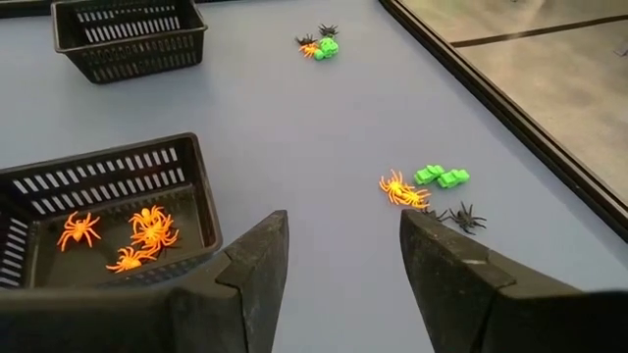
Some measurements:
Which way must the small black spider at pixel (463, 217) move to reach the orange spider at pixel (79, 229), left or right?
left
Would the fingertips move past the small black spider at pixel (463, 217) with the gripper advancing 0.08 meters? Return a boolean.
false
